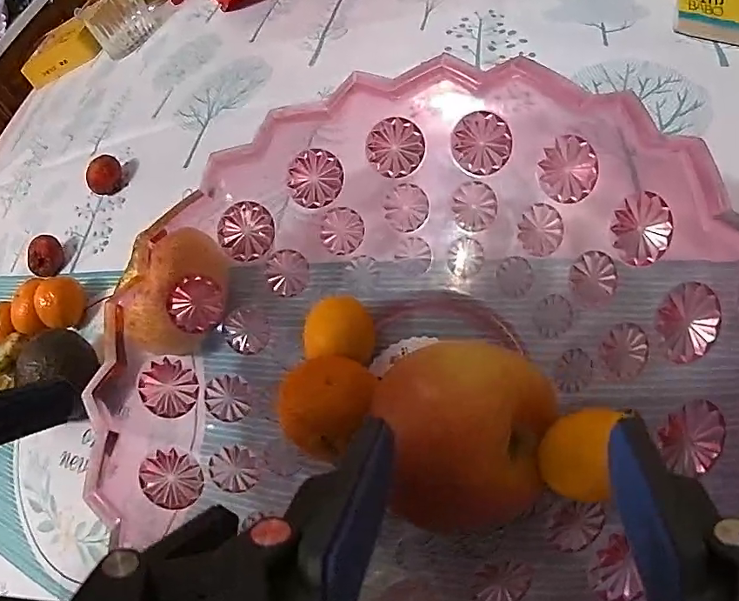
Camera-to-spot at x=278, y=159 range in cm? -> About 25.6cm.
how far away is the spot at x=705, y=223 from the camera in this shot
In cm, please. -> About 15.5cm.
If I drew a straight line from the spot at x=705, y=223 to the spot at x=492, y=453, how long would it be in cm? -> About 10.8cm.
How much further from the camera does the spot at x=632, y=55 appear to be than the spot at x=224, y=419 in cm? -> About 4.4cm.
